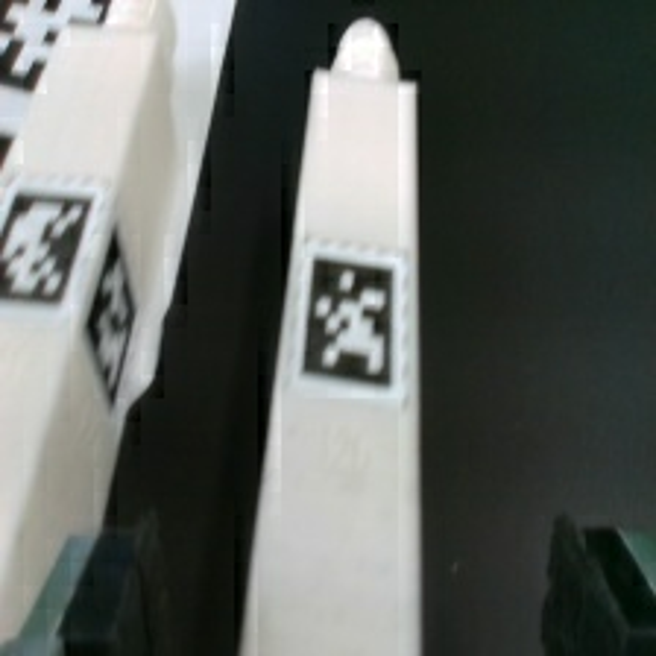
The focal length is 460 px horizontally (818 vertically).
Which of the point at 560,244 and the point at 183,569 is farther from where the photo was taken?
the point at 560,244

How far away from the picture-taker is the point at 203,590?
0.367 ft

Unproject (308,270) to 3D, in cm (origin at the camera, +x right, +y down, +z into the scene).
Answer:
(-0.6, -0.7, 10.9)

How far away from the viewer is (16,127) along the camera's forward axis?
6.75 inches

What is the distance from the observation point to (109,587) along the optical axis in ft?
0.231

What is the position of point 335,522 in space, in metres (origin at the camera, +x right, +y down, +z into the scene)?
(0.000, 0.021, 0.086)

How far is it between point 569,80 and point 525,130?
0.030 metres

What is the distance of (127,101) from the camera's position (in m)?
0.131

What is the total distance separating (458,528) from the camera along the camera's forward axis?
11.9cm

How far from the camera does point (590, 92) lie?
19.0cm

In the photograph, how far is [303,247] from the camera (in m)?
0.111

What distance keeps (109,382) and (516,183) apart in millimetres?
139

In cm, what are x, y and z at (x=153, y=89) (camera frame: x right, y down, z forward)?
(-5.4, -4.0, 14.0)

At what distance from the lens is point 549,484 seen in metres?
0.124

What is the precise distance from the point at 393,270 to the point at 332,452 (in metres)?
0.031

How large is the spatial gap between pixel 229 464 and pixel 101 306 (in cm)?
3.9

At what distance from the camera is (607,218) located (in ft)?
0.534

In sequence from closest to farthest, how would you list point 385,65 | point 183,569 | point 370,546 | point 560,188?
1. point 370,546
2. point 183,569
3. point 385,65
4. point 560,188

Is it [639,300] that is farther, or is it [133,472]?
[639,300]

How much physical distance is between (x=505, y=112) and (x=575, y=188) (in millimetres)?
32

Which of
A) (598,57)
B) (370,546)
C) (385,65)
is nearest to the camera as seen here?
(370,546)

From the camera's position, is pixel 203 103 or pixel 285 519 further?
pixel 203 103
